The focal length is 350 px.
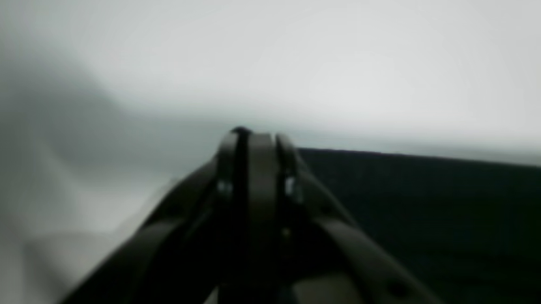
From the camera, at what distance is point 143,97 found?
189 millimetres

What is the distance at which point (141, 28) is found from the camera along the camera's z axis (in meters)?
0.190

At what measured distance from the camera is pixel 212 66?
0.190 metres

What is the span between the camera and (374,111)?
0.189 m

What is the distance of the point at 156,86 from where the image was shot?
18.9cm

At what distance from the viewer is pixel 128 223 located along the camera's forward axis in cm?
18.6

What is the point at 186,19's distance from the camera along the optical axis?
191mm
